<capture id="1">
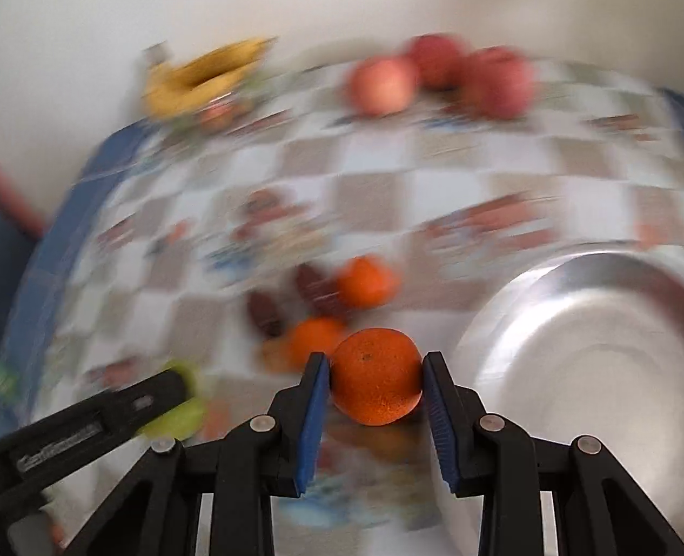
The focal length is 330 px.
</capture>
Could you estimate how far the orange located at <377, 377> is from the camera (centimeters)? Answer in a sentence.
The depth of the orange located at <377, 377> is 11.3 centimetres.
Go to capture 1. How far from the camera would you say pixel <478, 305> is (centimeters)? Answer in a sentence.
Pixel <478, 305> is at a depth of 19.7 centimetres.
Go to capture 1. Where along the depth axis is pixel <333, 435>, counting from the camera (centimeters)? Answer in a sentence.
The distance between the lens and pixel <333, 435> is 18.3 centimetres.
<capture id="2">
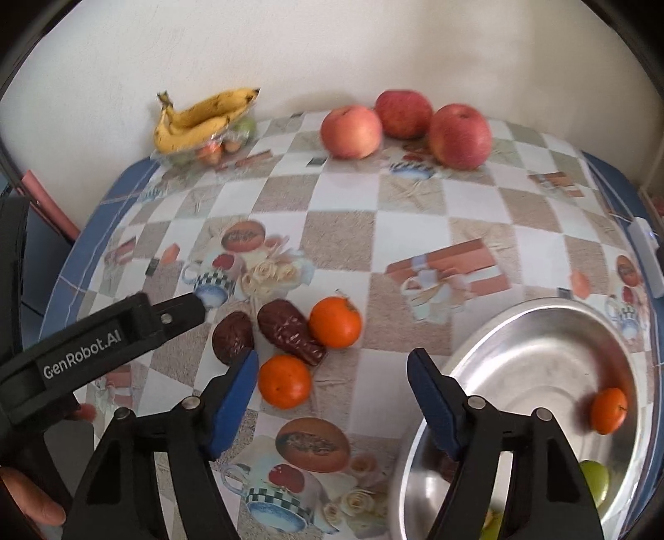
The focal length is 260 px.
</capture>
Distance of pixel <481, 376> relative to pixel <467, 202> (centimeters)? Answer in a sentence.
A string stretched from pixel <467, 202> to pixel <481, 376> would measure 15.5 centimetres.
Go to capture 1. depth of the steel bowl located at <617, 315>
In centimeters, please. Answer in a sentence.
The range from the camera to the steel bowl located at <617, 315> is 16.2 centimetres.
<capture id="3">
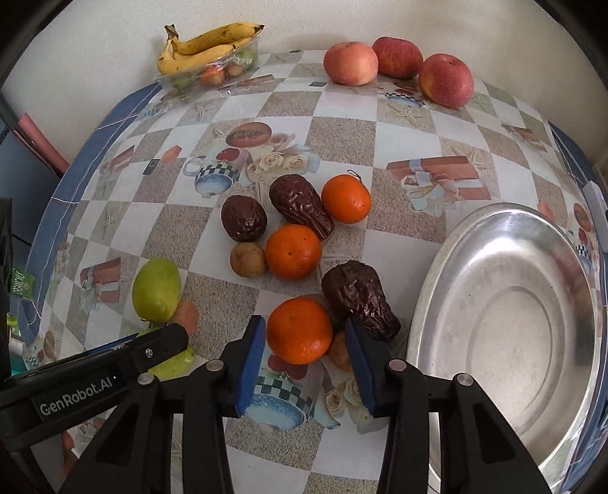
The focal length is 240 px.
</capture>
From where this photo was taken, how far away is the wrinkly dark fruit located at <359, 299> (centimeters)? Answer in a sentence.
The scene depth at the wrinkly dark fruit located at <359, 299> is 11.6 centimetres.
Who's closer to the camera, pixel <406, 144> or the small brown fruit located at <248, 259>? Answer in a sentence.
Weighing pixel <406, 144> against the small brown fruit located at <248, 259> for camera distance, the nearer is the small brown fruit located at <248, 259>.
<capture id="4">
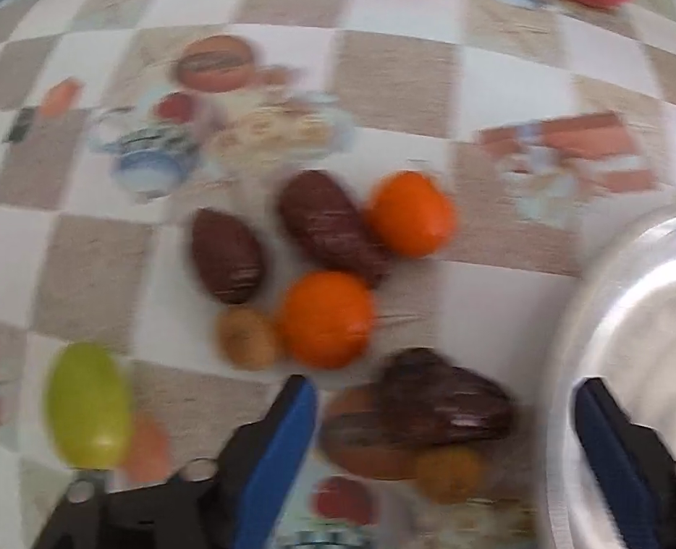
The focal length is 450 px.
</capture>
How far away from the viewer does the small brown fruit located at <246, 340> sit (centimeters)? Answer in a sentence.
The estimated depth of the small brown fruit located at <246, 340> from the camera is 15.4 centimetres.
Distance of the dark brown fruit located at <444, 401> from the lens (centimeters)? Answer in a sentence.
Looking through the camera, the dark brown fruit located at <444, 401> is about 13.6 centimetres away.
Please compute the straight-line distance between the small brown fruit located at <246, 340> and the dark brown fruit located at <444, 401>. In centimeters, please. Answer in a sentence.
As the crow flies, the small brown fruit located at <246, 340> to the dark brown fruit located at <444, 401> is 7.0 centimetres.
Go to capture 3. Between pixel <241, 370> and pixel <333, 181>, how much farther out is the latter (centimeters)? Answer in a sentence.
Pixel <333, 181> is farther from the camera than pixel <241, 370> by 7.5 centimetres.
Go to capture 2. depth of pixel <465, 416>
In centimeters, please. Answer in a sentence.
Pixel <465, 416> has a depth from the camera of 6.6 centimetres.
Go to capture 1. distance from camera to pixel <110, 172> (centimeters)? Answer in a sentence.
In camera coordinates, pixel <110, 172> has a depth of 45.4 centimetres.
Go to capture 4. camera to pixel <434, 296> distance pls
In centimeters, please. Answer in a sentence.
Looking through the camera, pixel <434, 296> is about 17.8 centimetres away.
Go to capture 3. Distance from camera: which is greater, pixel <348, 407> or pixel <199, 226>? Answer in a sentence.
In terms of distance to the camera, between pixel <348, 407> and pixel <199, 226> the larger belongs to pixel <199, 226>.
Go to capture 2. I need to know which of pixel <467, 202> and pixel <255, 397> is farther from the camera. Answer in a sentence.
Given pixel <467, 202> and pixel <255, 397>, the farther one from the lens is pixel <467, 202>.
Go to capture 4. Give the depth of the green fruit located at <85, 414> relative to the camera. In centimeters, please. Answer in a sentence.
Relative to the camera, the green fruit located at <85, 414> sits at a depth of 13.8 centimetres.
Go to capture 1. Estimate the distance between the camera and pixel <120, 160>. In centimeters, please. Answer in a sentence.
Pixel <120, 160> lies at roughly 46.3 centimetres from the camera.
